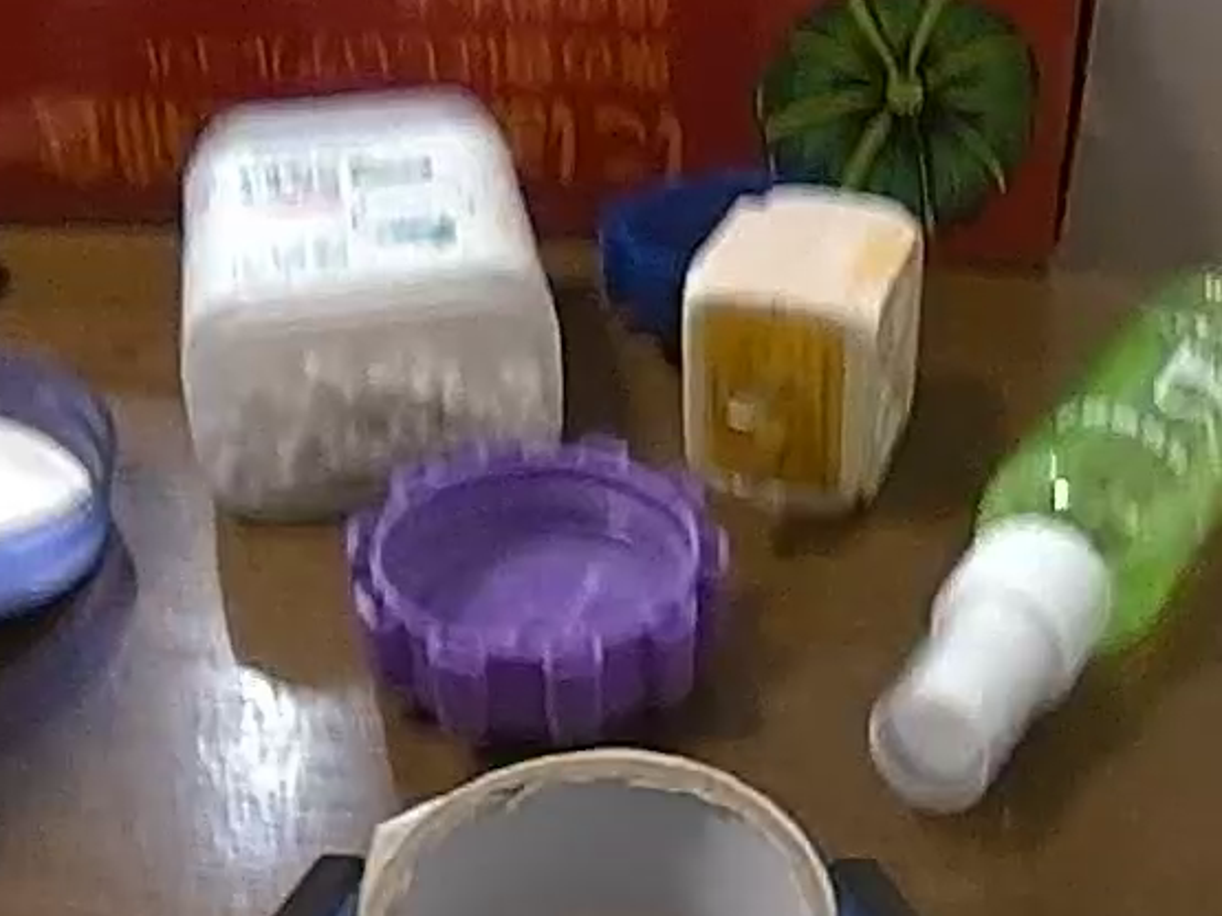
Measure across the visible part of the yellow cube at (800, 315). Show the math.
Actual size: about 5.9 cm
Edges: (791, 519), (807, 189)
Apparent size = sqrt((807 - 791)^2 + (519 - 189)^2) = 330 px
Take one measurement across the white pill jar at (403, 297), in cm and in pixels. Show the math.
Actual size: about 6.1 cm
Edges: (179, 325), (546, 280)
Apparent size = sqrt((546 - 179)^2 + (325 - 280)^2) = 370 px
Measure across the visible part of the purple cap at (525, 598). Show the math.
Actual size: about 5.1 cm
Edges: (355, 613), (726, 582)
Apparent size = sqrt((726 - 355)^2 + (613 - 582)^2) = 372 px
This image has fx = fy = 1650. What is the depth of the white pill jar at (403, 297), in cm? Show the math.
Distance = focal length * actual size / apparent size = 1650 * 6.1 / 370 = 27.2 cm
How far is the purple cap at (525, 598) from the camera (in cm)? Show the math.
Distance = focal length * actual size / apparent size = 1650 * 5.1 / 372 = 22.6 cm
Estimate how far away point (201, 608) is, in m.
0.26
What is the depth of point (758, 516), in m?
0.28
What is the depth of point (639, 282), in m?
0.31
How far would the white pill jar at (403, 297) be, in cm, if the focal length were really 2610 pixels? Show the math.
Distance = focal length * actual size / apparent size = 2610 * 6.1 / 370 = 43.0 cm
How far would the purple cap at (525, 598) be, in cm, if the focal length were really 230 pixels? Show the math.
Distance = focal length * actual size / apparent size = 230 * 5.1 / 372 = 3.2 cm
